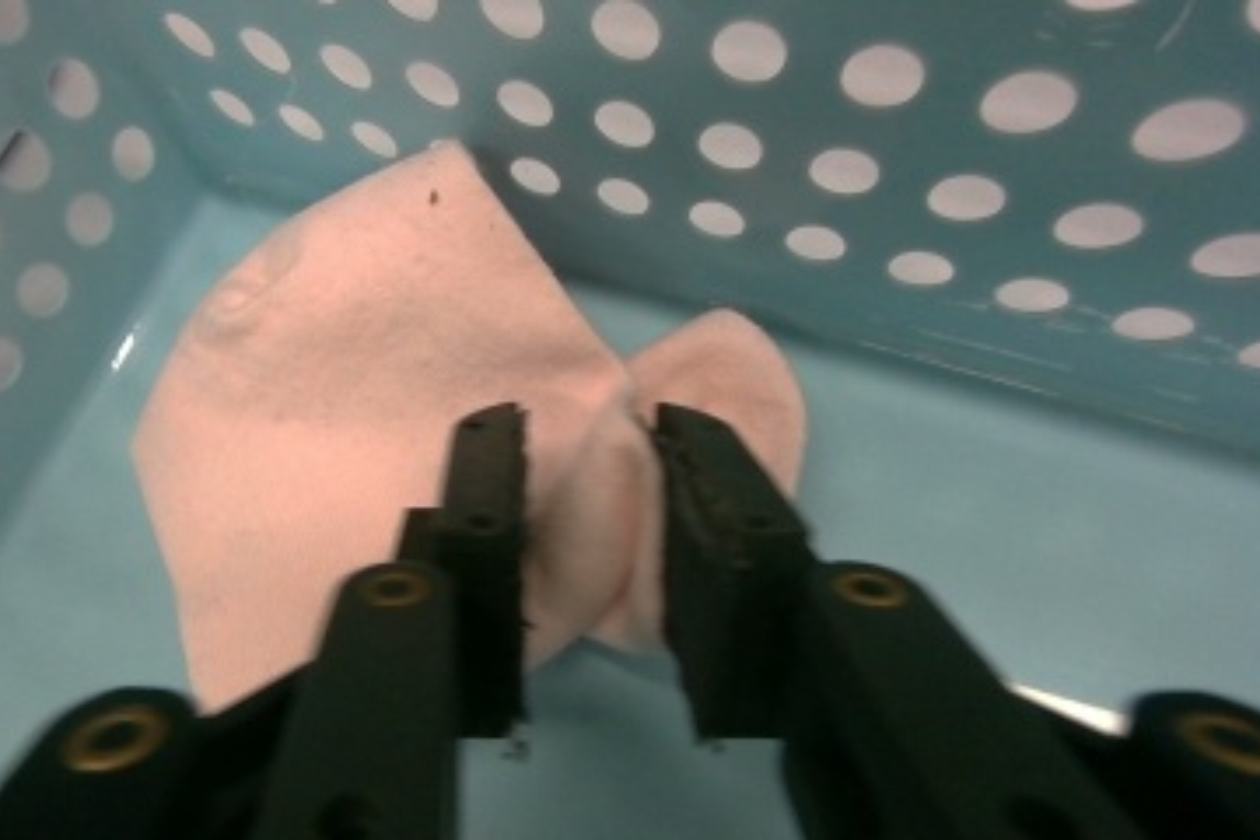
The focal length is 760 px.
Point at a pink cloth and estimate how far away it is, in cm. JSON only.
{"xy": [393, 320], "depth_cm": 10.1}
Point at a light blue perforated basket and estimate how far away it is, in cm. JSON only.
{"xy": [943, 180], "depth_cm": 9.3}
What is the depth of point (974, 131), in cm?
8.6
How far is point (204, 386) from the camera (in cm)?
11.2
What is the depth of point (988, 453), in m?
0.12
